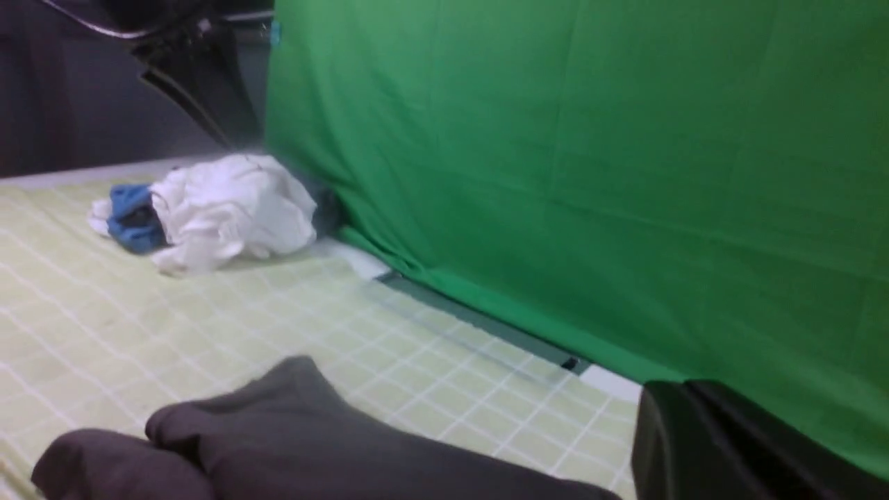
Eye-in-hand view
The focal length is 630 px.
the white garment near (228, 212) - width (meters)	0.191
